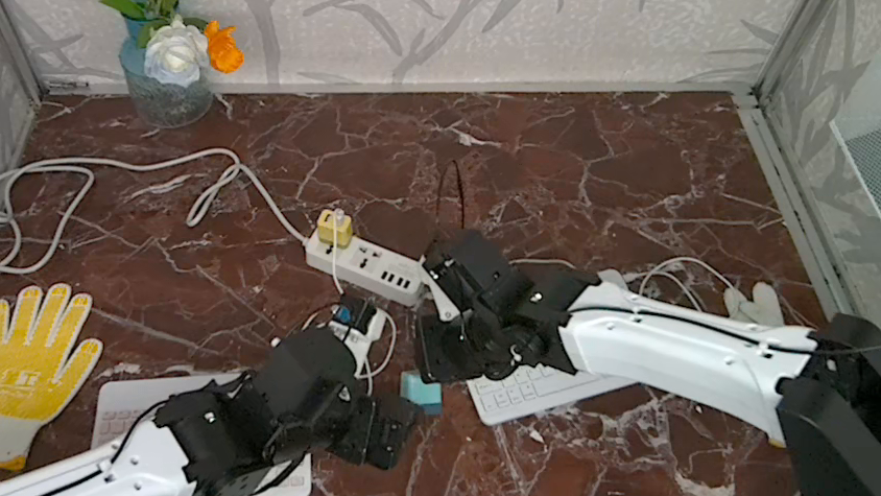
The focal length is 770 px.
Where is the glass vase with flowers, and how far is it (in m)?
(169, 60), 0.901 m
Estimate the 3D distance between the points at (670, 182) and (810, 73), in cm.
28.8
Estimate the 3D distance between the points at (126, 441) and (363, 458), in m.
0.239
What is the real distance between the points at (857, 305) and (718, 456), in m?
0.344
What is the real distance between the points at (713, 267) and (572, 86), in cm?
38.3
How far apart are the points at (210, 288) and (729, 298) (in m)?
0.674
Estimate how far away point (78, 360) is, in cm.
93.8
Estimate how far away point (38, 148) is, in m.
1.171
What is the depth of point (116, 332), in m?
0.971
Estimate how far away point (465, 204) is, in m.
1.092
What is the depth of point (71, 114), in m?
1.210
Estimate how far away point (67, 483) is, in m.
0.503
